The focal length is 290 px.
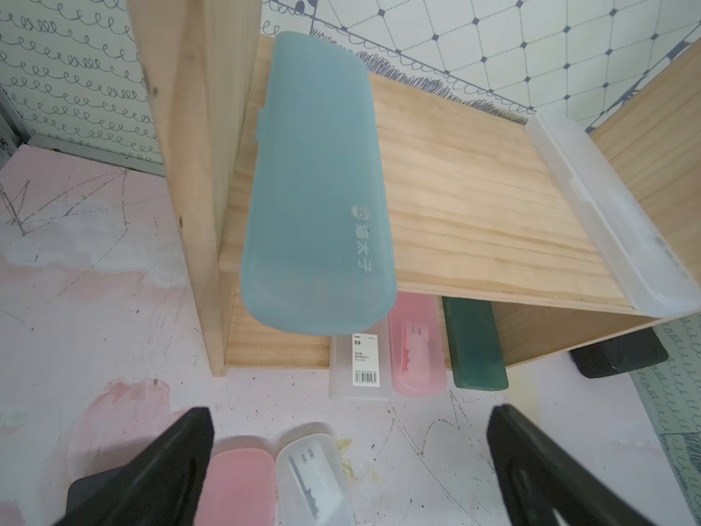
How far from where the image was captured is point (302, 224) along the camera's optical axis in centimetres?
14.1

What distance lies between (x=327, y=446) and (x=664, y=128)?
0.475m

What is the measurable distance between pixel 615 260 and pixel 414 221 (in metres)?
0.182

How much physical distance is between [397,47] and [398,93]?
0.411ft

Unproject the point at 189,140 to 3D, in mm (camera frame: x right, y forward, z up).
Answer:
(-45, 82, 32)

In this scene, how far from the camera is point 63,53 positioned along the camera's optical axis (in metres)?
0.358

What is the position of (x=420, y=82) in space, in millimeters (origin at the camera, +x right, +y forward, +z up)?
(91, 378, 220)

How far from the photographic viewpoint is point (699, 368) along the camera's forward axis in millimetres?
577

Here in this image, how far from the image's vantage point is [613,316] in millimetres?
304

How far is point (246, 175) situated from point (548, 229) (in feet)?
0.779

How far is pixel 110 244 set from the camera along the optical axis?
0.394 metres

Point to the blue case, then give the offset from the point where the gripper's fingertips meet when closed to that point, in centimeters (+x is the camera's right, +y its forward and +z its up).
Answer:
(317,181), offset (-1.8, 6.1, 8.9)

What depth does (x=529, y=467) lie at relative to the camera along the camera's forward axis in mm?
79

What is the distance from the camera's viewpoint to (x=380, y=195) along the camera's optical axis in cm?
17.0

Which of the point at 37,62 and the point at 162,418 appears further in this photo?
the point at 37,62

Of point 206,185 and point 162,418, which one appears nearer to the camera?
point 206,185

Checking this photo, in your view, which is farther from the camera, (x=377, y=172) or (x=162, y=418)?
(x=162, y=418)

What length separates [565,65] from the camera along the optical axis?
1.184 feet
